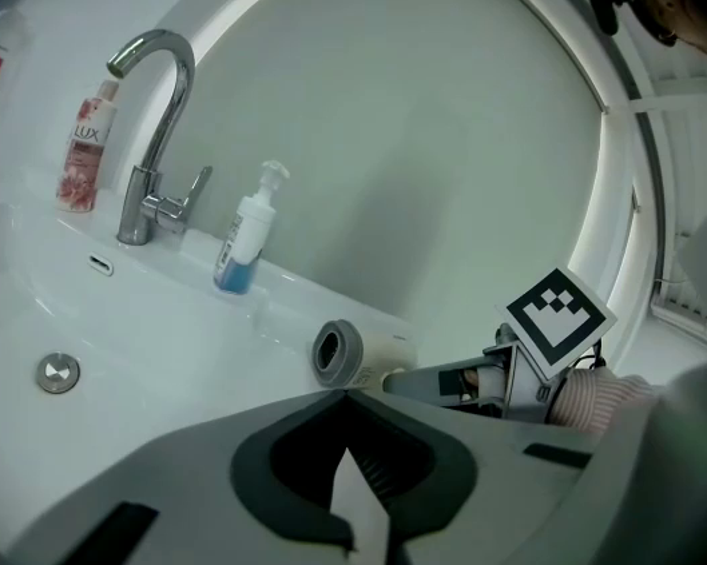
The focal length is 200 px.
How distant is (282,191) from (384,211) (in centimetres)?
23.1

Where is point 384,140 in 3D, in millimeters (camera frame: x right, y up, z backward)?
(72, 326, -413)

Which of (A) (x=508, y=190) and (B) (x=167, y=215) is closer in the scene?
(B) (x=167, y=215)

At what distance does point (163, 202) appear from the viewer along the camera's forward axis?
0.210 meters

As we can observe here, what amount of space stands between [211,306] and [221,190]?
304 millimetres

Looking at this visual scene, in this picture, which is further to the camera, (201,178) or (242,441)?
(201,178)

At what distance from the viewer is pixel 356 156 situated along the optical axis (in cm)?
41.2

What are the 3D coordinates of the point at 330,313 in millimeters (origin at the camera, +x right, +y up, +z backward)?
(-41, -55, -358)

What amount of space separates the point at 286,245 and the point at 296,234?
3.2 centimetres

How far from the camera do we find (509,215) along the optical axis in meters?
0.534

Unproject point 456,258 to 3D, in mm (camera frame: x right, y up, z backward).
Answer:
(286, 69, -532)

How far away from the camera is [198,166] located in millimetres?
344

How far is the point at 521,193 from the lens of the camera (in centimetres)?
52.3

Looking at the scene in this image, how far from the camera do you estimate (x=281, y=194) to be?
402 millimetres

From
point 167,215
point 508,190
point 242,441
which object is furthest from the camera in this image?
point 508,190

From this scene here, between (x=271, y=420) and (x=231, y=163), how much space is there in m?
0.487

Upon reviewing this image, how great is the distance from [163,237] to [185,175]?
0.210 meters

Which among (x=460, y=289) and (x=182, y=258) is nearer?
(x=182, y=258)

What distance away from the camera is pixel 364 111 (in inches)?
15.17

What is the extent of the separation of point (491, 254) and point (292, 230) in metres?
0.571

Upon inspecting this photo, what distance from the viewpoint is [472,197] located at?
1.614ft

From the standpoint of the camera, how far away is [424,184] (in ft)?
1.505

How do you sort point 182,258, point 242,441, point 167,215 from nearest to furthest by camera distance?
1. point 242,441
2. point 167,215
3. point 182,258
